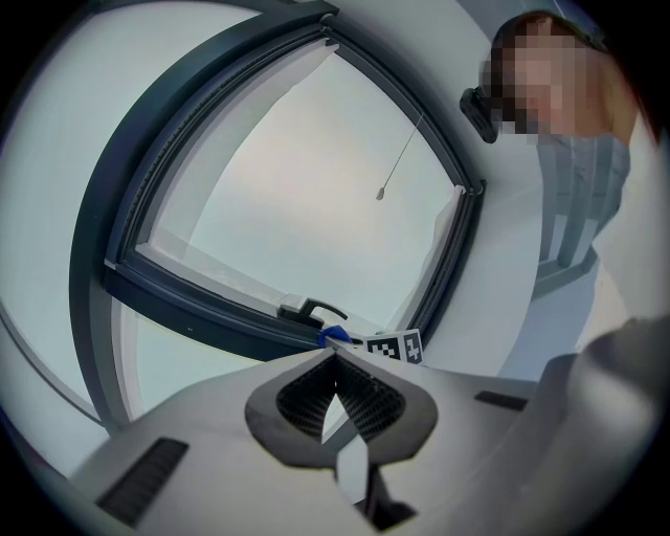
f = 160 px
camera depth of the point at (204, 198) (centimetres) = 25
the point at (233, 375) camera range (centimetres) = 7
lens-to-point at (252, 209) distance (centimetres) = 30
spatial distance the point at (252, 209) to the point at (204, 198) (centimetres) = 10
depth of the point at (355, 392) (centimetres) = 8
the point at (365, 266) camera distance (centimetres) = 43
